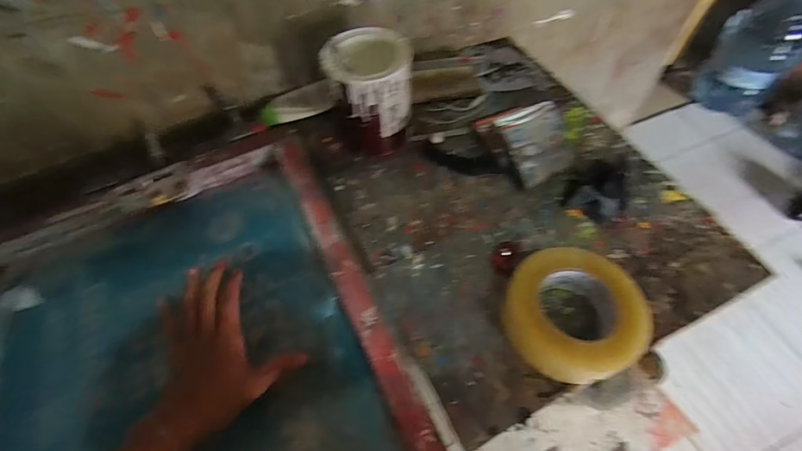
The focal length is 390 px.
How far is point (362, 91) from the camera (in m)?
0.494
